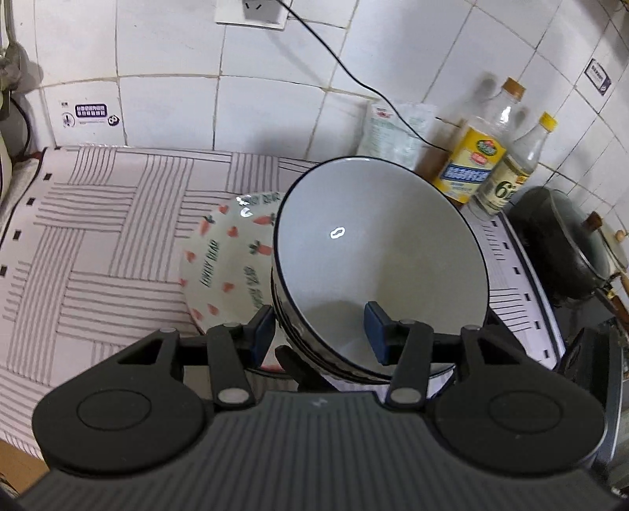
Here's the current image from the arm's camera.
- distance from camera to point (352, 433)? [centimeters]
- 4.9 centimeters.
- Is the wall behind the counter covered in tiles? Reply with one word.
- Yes
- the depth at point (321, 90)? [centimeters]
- 37.4 centimeters.
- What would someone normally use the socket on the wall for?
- Plugging in electrical appliances
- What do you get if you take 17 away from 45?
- Twenty-eight (28)
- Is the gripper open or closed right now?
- The gripper is open.
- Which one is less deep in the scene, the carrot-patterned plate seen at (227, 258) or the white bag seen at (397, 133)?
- The carrot-patterned plate.
